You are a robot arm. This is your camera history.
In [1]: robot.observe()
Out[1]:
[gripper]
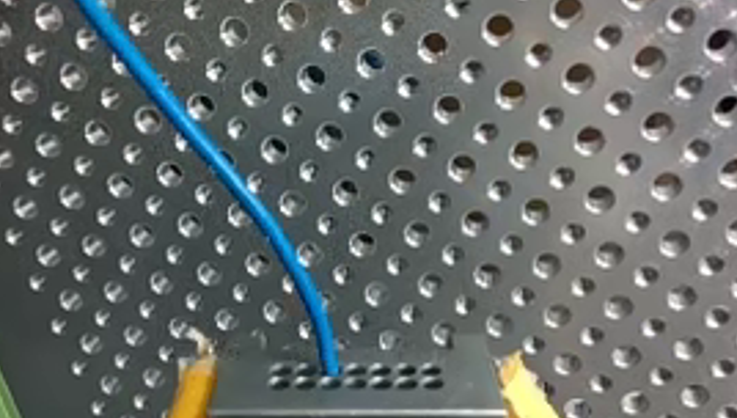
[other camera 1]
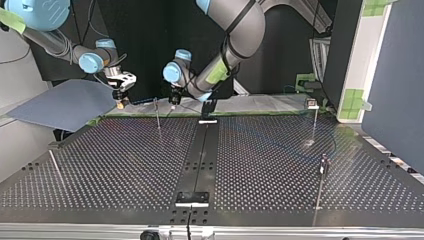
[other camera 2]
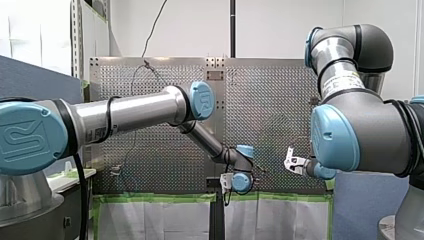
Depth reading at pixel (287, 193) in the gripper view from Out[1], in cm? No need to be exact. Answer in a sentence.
By my estimate, pixel (287, 193) in the gripper view from Out[1] is 29 cm from the camera.
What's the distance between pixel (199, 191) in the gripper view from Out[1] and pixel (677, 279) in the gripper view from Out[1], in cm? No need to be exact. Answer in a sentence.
The Euclidean distance from pixel (199, 191) in the gripper view from Out[1] to pixel (677, 279) in the gripper view from Out[1] measures 17 cm.
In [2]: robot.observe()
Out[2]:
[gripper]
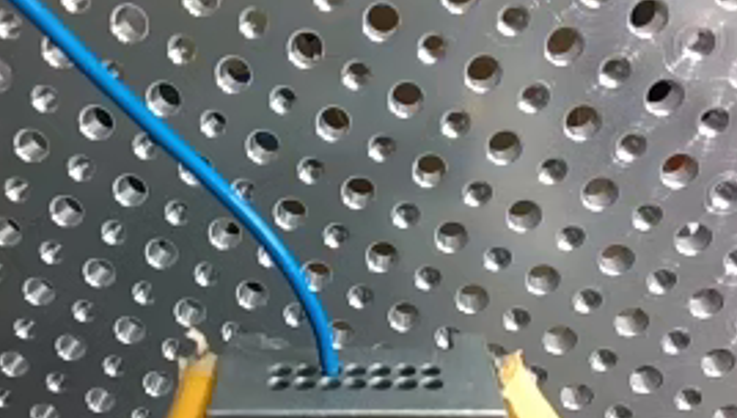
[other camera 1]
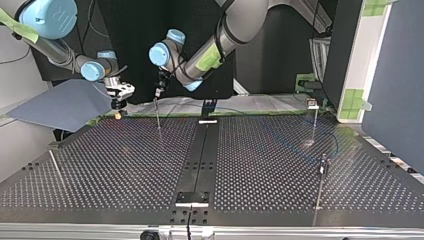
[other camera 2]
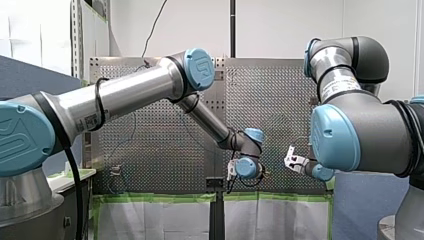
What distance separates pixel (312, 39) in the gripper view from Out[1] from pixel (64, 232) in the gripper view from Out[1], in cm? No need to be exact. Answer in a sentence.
Pixel (64, 232) in the gripper view from Out[1] lies at a distance from pixel (312, 39) in the gripper view from Out[1] of about 12 cm.
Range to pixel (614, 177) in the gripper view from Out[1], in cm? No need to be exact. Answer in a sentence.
From the lens, pixel (614, 177) in the gripper view from Out[1] is about 27 cm away.
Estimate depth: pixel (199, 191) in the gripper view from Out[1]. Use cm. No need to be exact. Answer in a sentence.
Looking through the camera, pixel (199, 191) in the gripper view from Out[1] is about 29 cm away.
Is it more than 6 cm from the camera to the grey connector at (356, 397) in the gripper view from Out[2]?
Yes
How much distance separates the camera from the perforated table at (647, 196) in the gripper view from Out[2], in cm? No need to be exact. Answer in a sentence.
By my estimate, the perforated table at (647, 196) in the gripper view from Out[2] is 22 cm from the camera.
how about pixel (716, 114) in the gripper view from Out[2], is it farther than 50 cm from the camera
No
